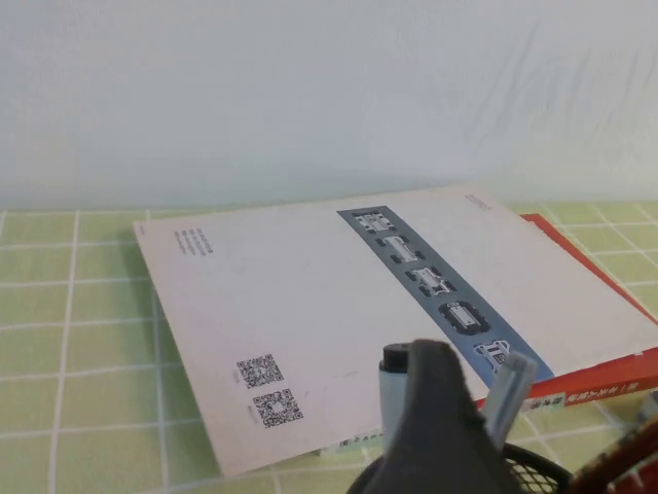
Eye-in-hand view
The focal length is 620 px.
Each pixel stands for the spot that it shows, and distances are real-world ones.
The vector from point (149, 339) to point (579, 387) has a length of 0.240 m.
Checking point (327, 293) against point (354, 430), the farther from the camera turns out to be point (327, 293).
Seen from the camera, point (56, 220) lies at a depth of 0.447 m.
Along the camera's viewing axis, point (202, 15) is 0.401 m out.
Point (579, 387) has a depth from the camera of 0.342 m.
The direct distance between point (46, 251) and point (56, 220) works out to 0.038 m.
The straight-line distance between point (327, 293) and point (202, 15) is 0.195 m.
